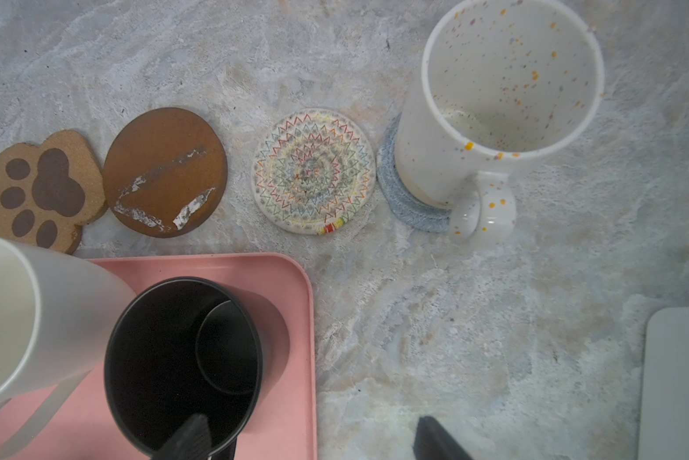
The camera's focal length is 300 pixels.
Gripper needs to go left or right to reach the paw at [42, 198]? The paw at [42, 198] lies to the gripper's left.
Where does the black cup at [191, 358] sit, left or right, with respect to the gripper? To bring the tool in line with the black cup at [191, 358], nudge it left.
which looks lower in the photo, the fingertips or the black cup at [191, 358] In the photo, the fingertips appear lower than the black cup at [191, 358].
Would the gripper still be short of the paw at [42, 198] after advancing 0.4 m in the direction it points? no
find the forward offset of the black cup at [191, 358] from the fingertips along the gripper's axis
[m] The gripper's remaining advance to be level with the black cup at [191, 358] is 0.112 m.
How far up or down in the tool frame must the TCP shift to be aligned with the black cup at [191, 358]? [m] For the arm to point straight at the black cup at [191, 358], its up/down shift in the tool frame is 0.075 m down.
